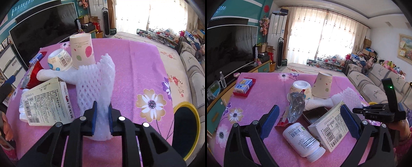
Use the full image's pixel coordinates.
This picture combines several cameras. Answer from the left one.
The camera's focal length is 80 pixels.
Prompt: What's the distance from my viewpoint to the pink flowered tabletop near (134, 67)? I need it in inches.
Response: 7.9

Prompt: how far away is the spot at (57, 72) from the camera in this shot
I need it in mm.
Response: 169

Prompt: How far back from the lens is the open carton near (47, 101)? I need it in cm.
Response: 10.8

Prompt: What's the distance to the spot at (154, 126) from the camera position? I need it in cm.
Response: 10.8

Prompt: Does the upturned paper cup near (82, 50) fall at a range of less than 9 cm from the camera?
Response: nope

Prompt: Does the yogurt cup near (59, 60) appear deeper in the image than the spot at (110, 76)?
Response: yep

